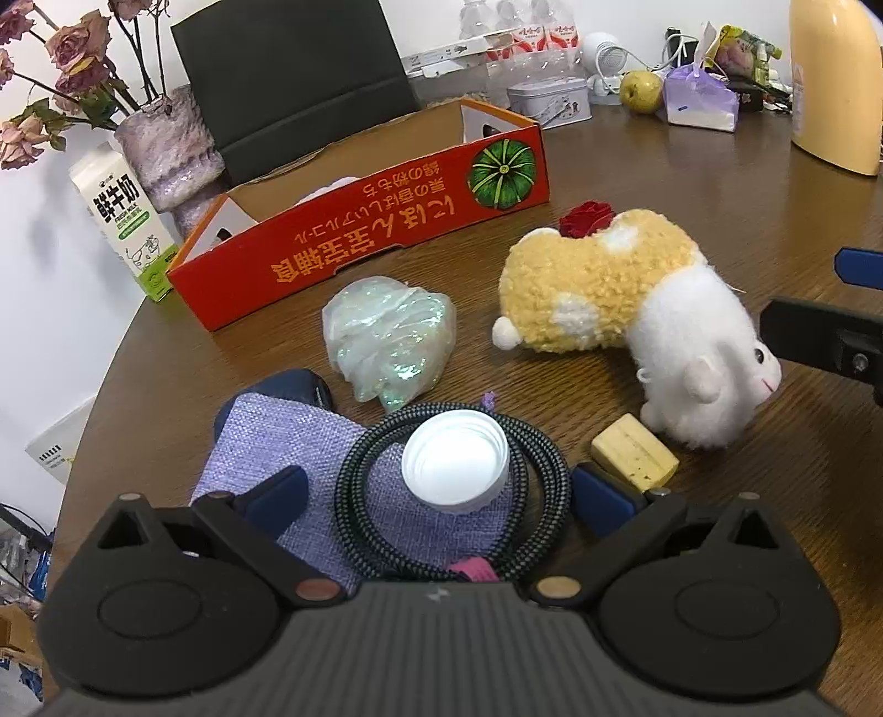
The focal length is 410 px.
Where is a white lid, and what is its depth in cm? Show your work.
Location: (455, 466)
Endpoints: (400, 460), (509, 460)
Size in the image = 509 - 400 = 109 px
True size ≈ 3.8 cm
Distance = focal length × true size / size in the image = 410 × 3.8 / 109 = 14.3 cm
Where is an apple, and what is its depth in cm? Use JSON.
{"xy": [640, 91], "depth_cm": 43.2}
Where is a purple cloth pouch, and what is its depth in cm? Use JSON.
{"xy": [275, 441], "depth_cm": 16.9}
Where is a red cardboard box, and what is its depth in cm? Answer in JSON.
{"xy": [363, 232], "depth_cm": 30.7}
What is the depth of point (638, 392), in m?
0.175
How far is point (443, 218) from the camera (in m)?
0.314
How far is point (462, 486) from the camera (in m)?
0.134
